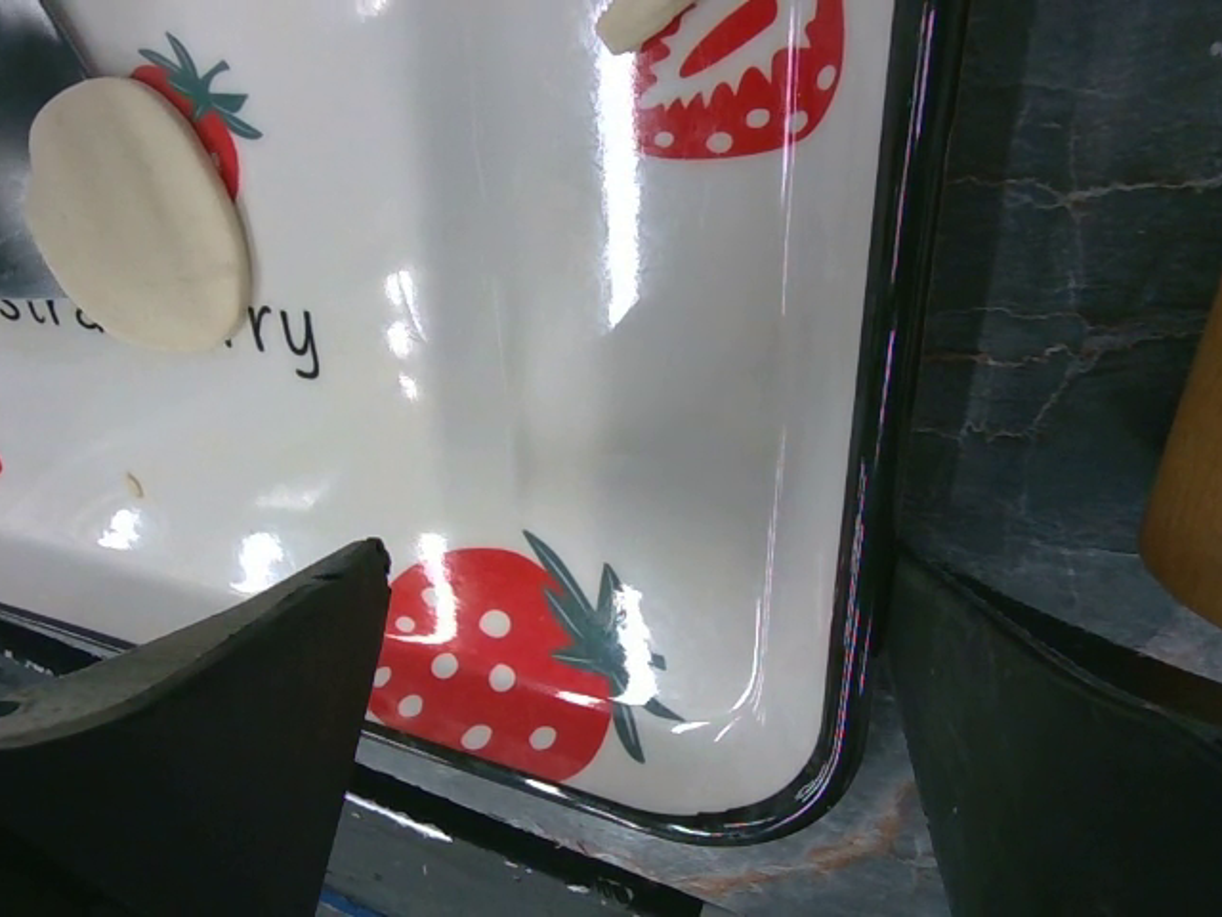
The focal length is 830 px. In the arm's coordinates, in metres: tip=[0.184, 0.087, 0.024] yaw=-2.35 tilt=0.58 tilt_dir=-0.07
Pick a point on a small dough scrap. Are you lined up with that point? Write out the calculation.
Small dough scrap: pixel (136, 228)
Where the gripper would land: (662, 514)
Error right in the image ≈ -0.124 m
Error up in the image ≈ 0.047 m
Image right, in the arm's axes = (cos(yaw), sin(yaw)) = (cos(-2.35), sin(-2.35)) = (-0.703, -0.711)
Image up, in the arm's axes = (-sin(yaw), cos(yaw)) = (0.711, -0.703)
Move = error right × image right + error up × image up = -0.124 × (-0.703, -0.711) + 0.047 × (0.711, -0.703) = (0.121, 0.055) m
Goal = tip + move = (0.184, 0.087) + (0.121, 0.055) = (0.305, 0.142) m
Length of the move = √(0.121² + 0.055²) = 0.133 m
Lined up (within 0.02 m)? 0.133 ≥ 0.02, so no
